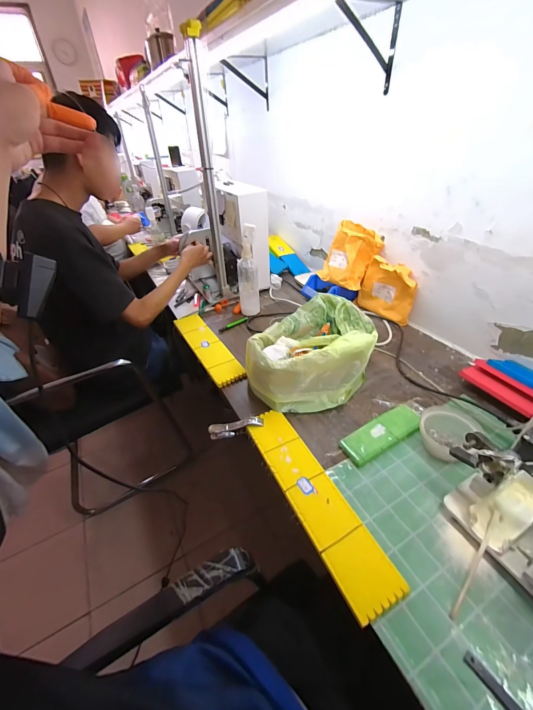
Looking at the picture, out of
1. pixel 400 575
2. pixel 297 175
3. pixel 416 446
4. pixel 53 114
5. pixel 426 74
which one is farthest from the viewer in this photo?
pixel 297 175

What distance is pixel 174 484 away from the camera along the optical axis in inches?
47.22

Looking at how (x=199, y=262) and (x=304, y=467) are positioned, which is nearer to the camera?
(x=304, y=467)

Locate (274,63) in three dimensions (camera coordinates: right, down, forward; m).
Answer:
(0.028, -1.044, 1.012)

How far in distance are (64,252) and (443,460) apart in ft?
3.251

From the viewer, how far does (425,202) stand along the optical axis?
0.737 m

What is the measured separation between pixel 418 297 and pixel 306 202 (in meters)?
0.579

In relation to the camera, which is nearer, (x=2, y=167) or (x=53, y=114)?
(x=2, y=167)

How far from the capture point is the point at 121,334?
35.73 inches

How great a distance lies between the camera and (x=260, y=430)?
60.9cm

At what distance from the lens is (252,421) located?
626 mm

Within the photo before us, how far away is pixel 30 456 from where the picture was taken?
85.7 cm

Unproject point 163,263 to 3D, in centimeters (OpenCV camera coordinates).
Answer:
(-46.7, -41.3, 130.7)

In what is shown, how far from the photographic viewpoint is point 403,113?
2.332ft

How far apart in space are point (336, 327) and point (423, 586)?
503 mm

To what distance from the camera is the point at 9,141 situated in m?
0.280

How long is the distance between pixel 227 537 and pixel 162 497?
11.08 inches

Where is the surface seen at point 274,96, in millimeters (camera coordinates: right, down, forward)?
(28, -990, 1089)

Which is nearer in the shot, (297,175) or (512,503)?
(512,503)

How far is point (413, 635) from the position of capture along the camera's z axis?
1.245ft

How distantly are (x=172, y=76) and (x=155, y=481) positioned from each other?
2.283m

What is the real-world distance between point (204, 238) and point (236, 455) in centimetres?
87.6

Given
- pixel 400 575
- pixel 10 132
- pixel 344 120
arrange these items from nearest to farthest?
pixel 10 132 < pixel 400 575 < pixel 344 120
